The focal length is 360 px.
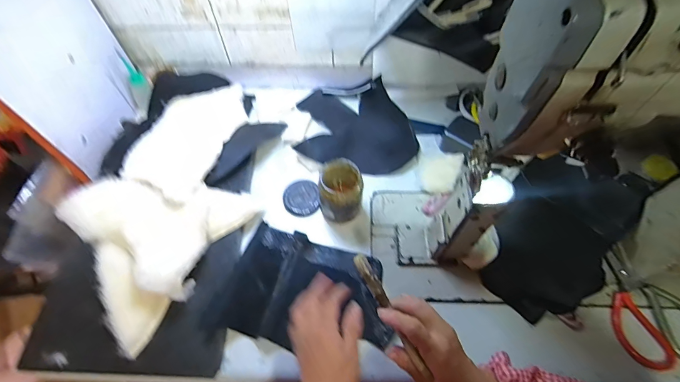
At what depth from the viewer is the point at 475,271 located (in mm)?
517

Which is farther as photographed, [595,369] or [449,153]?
[449,153]

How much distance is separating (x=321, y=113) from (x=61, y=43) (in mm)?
414

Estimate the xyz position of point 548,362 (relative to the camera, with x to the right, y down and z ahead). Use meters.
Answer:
(0.273, 0.224, 0.465)

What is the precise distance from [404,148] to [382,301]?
32.2cm

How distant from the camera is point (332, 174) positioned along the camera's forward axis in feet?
1.822

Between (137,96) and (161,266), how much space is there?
1.298 feet

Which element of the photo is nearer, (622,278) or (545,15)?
(545,15)

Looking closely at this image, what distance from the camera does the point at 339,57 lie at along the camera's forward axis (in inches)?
26.79

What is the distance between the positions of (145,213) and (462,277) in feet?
1.551

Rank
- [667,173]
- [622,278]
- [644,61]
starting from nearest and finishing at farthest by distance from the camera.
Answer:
[644,61] < [622,278] < [667,173]

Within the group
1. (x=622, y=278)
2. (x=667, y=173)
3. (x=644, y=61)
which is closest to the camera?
(x=644, y=61)

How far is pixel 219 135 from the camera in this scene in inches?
24.54

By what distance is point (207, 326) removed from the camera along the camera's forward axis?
477 mm

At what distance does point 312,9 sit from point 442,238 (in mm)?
429

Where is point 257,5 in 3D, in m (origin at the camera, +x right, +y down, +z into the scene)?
(-0.137, -0.310, 0.593)

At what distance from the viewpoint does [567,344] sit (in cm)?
47.5

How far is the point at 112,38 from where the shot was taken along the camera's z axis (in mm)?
633

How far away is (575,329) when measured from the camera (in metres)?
0.479

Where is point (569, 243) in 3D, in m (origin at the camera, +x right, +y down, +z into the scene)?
(0.331, 0.076, 0.514)

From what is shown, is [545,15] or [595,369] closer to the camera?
[545,15]

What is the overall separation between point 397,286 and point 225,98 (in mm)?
458

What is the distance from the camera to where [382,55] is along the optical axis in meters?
0.667
